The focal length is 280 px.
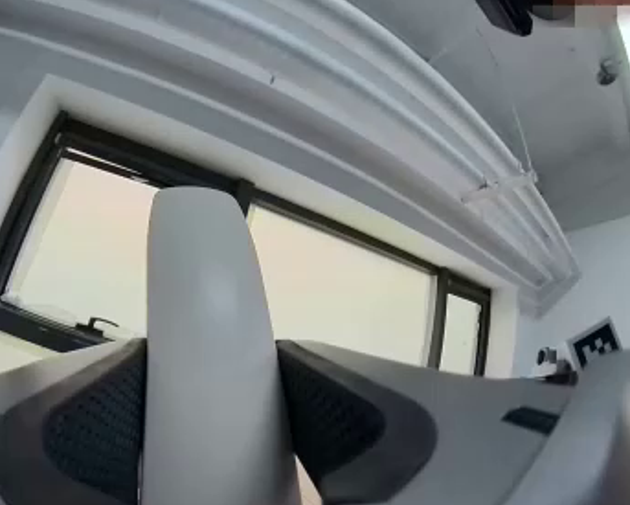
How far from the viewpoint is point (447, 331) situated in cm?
209.5

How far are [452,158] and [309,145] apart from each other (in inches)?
26.06

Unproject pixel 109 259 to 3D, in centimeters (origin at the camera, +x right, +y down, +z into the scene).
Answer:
(-81.8, 5.9, 92.3)

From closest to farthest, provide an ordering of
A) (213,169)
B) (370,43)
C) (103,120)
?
(370,43), (103,120), (213,169)

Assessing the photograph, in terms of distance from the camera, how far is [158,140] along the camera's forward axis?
94.6 centimetres

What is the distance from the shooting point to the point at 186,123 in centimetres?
83.2

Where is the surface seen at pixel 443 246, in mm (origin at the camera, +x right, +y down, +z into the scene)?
(758, -18, 1695)

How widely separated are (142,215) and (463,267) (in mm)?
2069

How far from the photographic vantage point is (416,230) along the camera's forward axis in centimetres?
152.1

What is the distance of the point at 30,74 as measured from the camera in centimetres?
47.7

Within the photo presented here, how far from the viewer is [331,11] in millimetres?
623

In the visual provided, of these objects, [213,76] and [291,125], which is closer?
[213,76]

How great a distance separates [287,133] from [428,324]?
1.637 metres

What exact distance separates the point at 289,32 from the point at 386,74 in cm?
35.8

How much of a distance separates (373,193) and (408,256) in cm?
72.1

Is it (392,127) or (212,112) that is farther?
(392,127)

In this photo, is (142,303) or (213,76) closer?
(213,76)

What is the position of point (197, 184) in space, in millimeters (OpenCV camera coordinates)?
(-502, -294, 1106)

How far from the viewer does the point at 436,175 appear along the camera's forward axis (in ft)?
4.479

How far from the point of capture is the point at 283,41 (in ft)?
2.388

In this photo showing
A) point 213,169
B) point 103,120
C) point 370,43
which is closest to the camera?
point 370,43

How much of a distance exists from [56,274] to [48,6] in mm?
1080

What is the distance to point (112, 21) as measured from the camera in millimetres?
566
